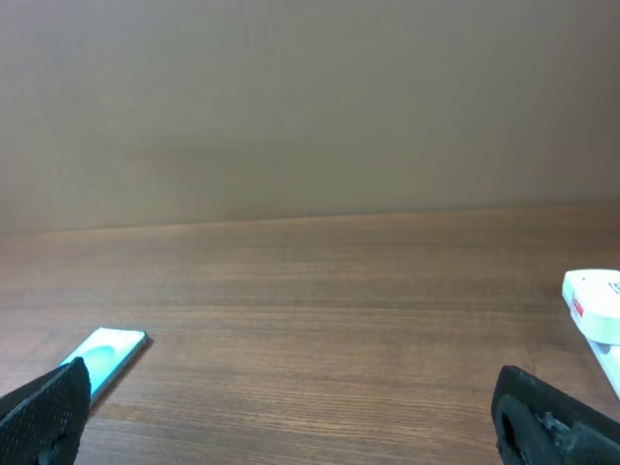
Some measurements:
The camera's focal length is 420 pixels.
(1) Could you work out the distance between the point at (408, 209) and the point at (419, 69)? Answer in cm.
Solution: around 19.6 centimetres
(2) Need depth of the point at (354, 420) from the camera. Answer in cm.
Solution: around 30.6 centimetres
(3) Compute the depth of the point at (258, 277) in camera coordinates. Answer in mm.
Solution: around 510 millimetres
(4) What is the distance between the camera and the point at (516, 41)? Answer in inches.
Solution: around 20.1 inches
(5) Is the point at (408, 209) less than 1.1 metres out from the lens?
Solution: yes
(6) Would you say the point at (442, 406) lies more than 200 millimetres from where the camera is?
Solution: yes
